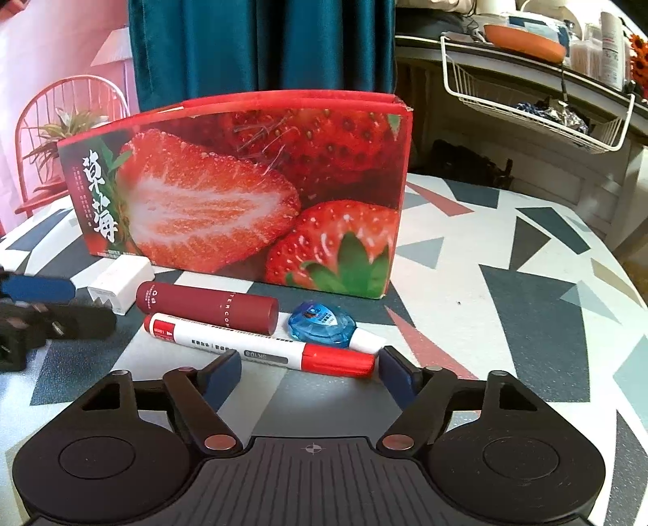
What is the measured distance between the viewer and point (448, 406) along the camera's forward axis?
0.254 feet

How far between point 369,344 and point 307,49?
1.527ft

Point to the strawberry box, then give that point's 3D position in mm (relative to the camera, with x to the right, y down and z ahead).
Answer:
[243,194], at (-42, -56, 182)

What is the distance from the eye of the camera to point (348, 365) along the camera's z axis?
152 mm

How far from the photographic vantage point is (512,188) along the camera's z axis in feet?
2.38

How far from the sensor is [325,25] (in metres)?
0.35

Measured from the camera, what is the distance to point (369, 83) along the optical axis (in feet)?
1.44

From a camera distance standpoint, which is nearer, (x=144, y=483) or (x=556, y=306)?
(x=144, y=483)

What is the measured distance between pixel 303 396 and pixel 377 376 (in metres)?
0.04

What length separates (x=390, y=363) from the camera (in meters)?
0.12

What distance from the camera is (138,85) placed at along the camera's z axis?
1.361 feet

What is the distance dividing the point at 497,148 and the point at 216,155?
98.1 cm

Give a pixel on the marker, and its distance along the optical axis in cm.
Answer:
[258,343], 16.2 cm

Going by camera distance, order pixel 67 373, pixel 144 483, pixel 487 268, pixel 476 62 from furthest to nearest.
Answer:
1. pixel 476 62
2. pixel 487 268
3. pixel 67 373
4. pixel 144 483

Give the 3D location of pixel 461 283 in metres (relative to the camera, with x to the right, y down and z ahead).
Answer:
(0.122, 0.001, 0.223)

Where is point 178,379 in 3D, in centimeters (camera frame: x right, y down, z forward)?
(-4.0, 2.9, 8.2)

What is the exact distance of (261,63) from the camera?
16.41 inches

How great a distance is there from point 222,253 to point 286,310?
0.06 m
